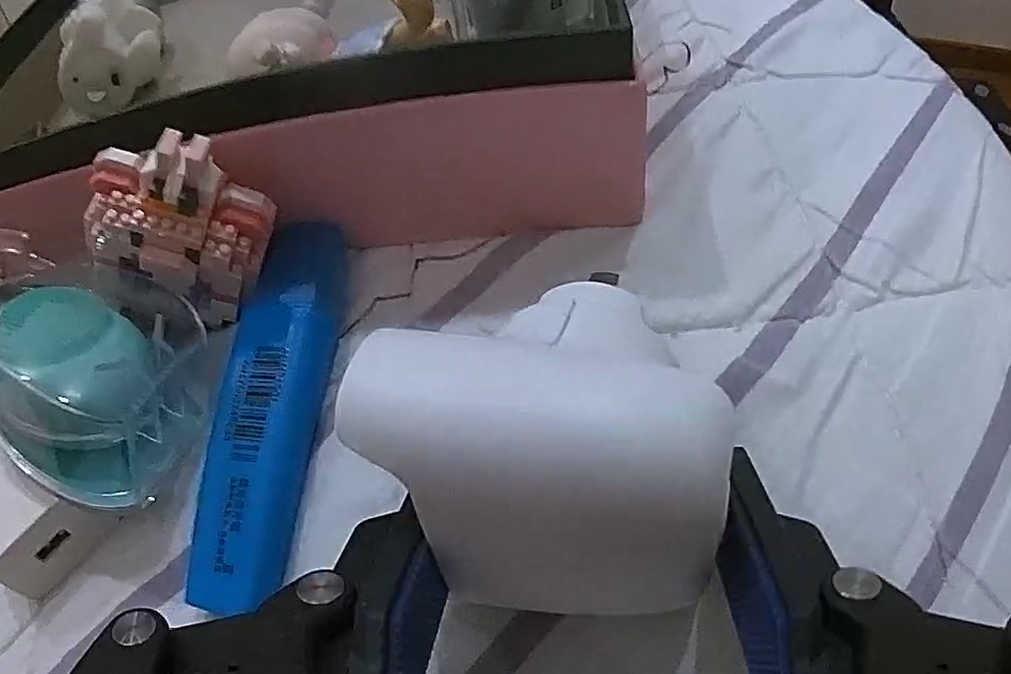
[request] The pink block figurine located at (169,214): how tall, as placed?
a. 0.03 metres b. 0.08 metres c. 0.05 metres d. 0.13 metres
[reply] c
